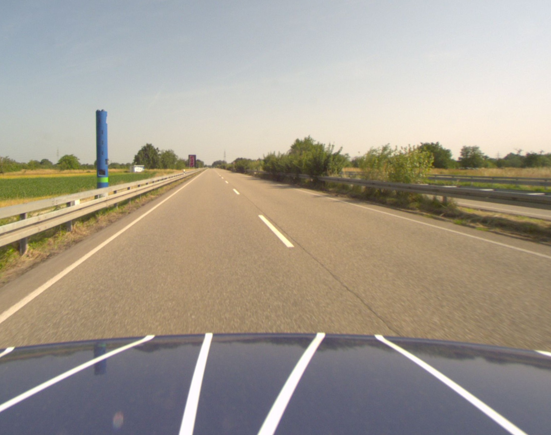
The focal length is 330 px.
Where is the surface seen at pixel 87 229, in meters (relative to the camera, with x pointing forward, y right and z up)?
(8.73, -5.35, -0.40)

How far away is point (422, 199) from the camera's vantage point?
12.5 metres

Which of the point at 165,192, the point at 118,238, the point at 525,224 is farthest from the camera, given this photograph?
the point at 165,192

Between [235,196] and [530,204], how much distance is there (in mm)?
11380

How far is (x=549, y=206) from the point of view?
26.3 ft

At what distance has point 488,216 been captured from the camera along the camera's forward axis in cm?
1136

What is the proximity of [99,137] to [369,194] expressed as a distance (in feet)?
39.0

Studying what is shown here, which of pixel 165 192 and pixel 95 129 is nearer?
pixel 95 129

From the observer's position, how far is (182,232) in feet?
27.1

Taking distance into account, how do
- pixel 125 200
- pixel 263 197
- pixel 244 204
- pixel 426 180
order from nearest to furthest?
pixel 125 200
pixel 426 180
pixel 244 204
pixel 263 197

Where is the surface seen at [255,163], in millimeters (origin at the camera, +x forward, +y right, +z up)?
(50518, -3225, 8189)

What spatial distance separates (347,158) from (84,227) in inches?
645

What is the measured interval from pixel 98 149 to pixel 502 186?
28.9m

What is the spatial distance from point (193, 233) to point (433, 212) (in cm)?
771

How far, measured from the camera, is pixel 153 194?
18.0m

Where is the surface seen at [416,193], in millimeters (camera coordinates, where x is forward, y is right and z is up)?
(12287, 4581, 896)

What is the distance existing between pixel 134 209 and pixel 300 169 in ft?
52.7

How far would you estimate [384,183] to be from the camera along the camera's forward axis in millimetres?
14759

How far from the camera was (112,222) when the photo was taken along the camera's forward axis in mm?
9913

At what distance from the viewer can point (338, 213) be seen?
11.2 meters

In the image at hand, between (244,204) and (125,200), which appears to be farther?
(244,204)

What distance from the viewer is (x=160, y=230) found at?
27.9 feet

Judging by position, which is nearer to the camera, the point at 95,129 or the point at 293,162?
the point at 95,129
